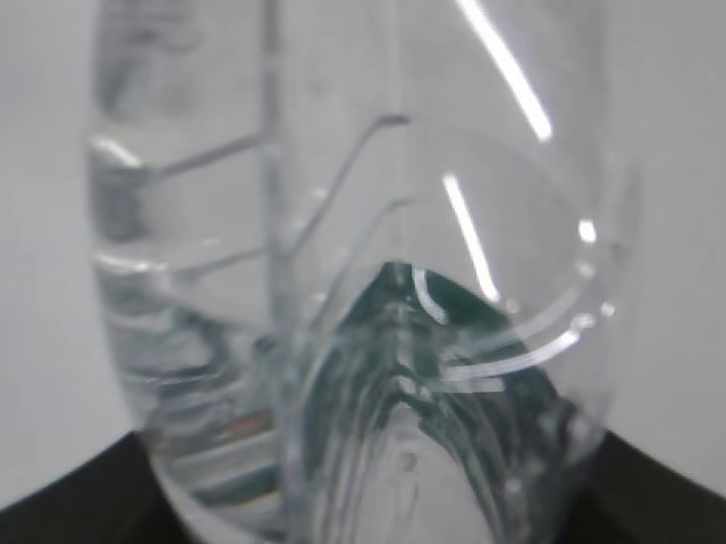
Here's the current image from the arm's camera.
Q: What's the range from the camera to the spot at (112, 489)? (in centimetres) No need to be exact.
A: roughly 7 cm
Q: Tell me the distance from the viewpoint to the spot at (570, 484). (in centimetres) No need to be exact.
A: roughly 8 cm
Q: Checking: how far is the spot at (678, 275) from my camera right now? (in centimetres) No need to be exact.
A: roughly 32 cm
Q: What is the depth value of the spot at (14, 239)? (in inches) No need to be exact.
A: roughly 14 in
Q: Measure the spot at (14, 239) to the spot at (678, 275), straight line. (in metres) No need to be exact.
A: roughly 0.40 m
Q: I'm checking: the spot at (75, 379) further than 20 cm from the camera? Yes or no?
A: yes
